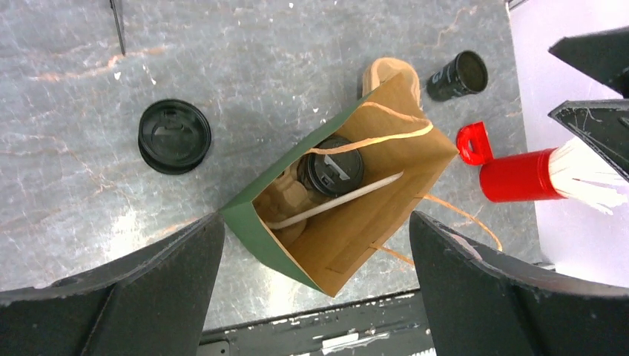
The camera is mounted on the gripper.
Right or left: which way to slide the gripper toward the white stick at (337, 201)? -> Right.
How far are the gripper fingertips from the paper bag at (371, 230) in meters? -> 0.196 m.
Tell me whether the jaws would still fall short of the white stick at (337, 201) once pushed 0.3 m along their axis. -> Nope.
